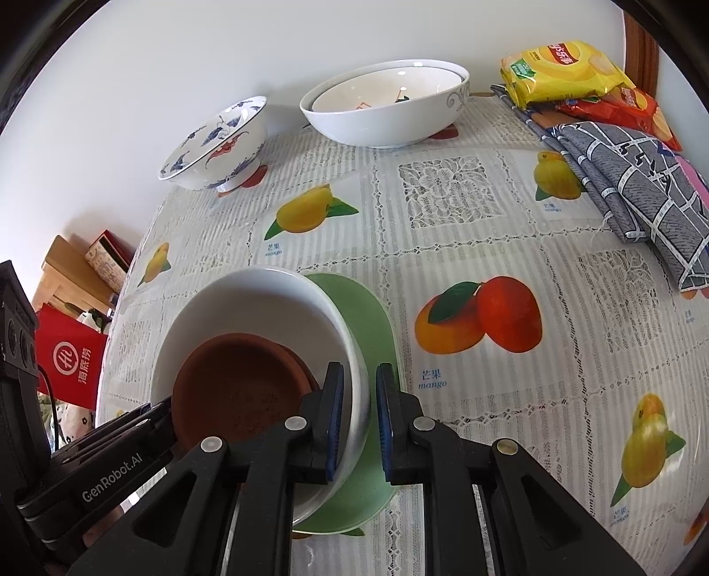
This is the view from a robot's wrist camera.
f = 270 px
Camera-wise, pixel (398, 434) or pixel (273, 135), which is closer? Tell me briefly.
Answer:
Between pixel (398, 434) and pixel (273, 135), the lens is nearest to pixel (398, 434).
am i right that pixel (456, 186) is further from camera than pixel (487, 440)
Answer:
yes
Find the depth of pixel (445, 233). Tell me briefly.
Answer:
The estimated depth of pixel (445, 233) from the camera is 0.196 m.
